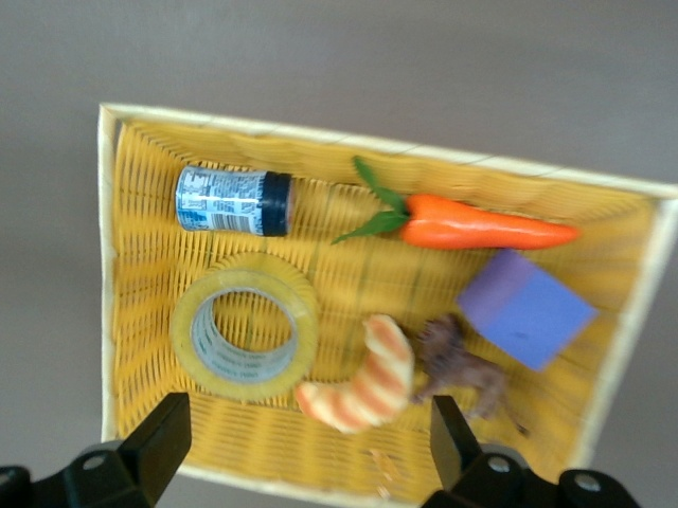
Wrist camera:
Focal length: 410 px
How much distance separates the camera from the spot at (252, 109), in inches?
That's 12.6in.
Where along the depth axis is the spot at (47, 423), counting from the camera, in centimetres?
40.2cm.
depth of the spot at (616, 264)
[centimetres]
Looks like 30.5cm.
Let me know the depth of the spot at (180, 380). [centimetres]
The depth is 38.2cm.
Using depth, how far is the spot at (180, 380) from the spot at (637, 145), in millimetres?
Looks like 440mm.
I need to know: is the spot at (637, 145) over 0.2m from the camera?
yes
